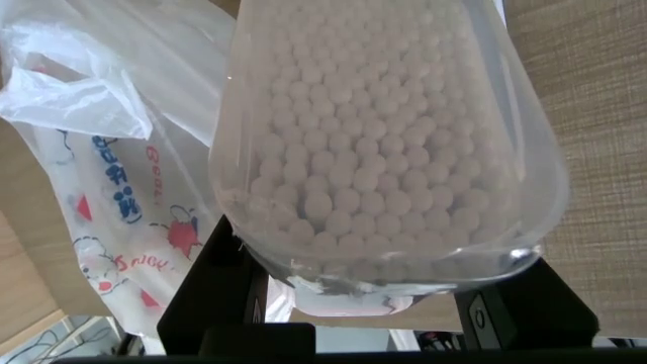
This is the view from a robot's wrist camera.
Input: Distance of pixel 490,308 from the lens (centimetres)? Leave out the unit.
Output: 7.6
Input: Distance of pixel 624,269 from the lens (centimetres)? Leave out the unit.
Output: 18.0
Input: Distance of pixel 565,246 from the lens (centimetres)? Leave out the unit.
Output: 18.9
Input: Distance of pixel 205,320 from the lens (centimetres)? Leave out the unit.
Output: 6.9
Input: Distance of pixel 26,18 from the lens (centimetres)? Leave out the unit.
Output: 17.8
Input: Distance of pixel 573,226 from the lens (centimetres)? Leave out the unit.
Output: 18.4
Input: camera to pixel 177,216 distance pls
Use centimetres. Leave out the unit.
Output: 32.7
